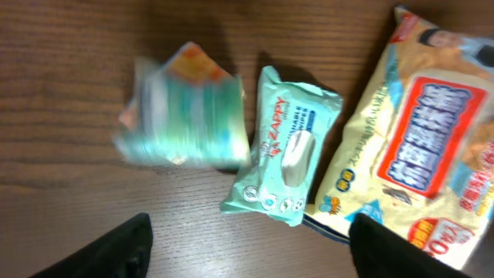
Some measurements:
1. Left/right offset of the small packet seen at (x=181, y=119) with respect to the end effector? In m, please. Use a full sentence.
Relative to the jaws, the side-to-side position of the small packet seen at (x=181, y=119) is 0.038m to the left.
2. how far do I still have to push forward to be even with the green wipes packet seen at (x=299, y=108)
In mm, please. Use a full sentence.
The fingertips would draw even with the green wipes packet seen at (x=299, y=108) after a forward move of 111mm.
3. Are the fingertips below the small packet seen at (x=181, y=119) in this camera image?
Yes.
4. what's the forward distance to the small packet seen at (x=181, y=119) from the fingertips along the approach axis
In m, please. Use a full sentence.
The fingertips would draw even with the small packet seen at (x=181, y=119) after a forward move of 0.064m.
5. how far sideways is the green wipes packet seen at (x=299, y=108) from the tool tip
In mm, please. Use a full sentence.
In the left-right direction, the green wipes packet seen at (x=299, y=108) is displaced from the claw by 39mm to the right.
